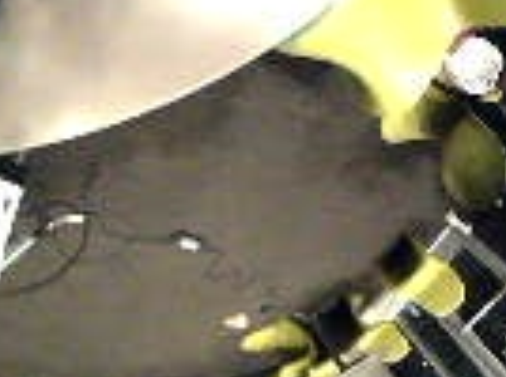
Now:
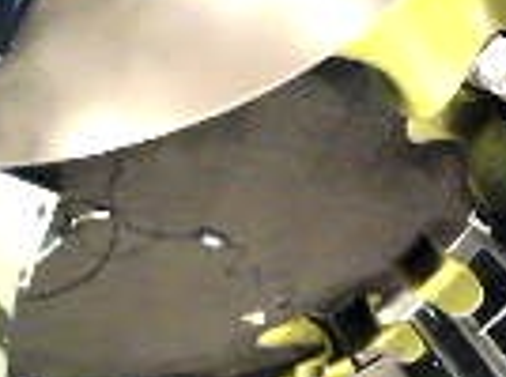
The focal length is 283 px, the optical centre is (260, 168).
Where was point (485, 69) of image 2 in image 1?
[456, 68]
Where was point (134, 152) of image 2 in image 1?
[104, 155]
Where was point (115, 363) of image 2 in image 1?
[98, 369]
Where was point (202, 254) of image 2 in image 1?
[179, 257]
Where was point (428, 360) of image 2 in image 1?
[414, 359]
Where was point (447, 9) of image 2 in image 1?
[413, 9]
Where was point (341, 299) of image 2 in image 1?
[324, 301]
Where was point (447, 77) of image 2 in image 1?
[415, 75]
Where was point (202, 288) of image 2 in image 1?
[181, 292]
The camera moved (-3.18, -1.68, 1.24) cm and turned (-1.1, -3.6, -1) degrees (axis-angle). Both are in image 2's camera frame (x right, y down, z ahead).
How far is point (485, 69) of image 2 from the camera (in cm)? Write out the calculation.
Match in image 1: (456, 68)
Lens distortion: too large to triangulate
Depth by eye ≈ 103.5 cm
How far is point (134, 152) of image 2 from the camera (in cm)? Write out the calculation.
Match in image 1: (104, 155)
Lens distortion: too large to triangulate
Depth by eye ≈ 102.9 cm
